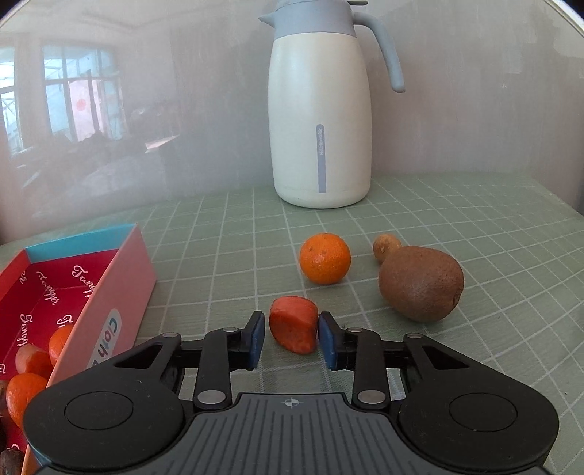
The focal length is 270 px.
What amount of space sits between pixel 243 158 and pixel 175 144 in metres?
0.110

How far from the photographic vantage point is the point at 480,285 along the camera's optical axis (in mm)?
184

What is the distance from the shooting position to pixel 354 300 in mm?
188

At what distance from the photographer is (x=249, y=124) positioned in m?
0.364

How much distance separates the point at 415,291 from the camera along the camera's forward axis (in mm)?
148

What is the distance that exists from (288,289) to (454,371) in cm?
14.9

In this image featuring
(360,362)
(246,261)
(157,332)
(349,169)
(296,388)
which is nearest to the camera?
(360,362)

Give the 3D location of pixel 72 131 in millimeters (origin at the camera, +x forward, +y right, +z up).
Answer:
(315, -372, 204)

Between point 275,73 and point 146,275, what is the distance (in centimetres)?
24.6

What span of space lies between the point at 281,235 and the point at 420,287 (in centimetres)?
15.8

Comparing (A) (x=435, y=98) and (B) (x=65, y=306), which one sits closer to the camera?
(B) (x=65, y=306)

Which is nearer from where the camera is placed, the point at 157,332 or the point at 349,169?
the point at 157,332

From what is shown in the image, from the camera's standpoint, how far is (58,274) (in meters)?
0.205

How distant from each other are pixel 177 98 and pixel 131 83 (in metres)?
0.085

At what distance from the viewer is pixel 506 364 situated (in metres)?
0.122

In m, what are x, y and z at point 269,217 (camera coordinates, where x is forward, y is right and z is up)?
(0.310, -0.025, 0.040)

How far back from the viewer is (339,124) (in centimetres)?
26.3

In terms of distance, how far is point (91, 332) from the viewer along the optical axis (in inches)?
4.47

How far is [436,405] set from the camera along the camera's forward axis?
0.052 metres

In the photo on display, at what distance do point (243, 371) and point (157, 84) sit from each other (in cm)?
39.5

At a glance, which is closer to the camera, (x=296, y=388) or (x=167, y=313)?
(x=296, y=388)

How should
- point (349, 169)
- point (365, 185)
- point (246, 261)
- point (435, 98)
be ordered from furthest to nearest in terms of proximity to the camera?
point (435, 98), point (365, 185), point (349, 169), point (246, 261)

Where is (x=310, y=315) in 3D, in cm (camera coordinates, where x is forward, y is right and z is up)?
(13.8, 1.0, -3.3)
